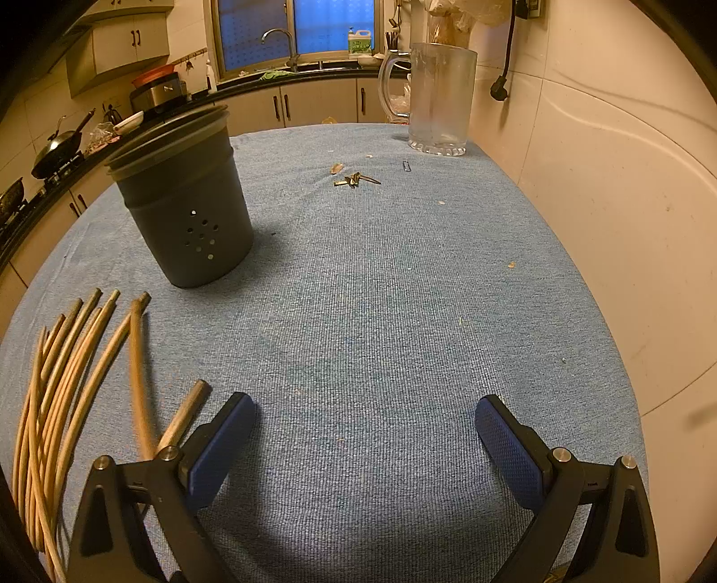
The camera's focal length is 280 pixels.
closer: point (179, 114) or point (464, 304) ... point (464, 304)
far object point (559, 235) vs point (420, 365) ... point (559, 235)
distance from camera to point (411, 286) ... 15.4cm
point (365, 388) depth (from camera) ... 11.9cm
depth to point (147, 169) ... 8.5cm
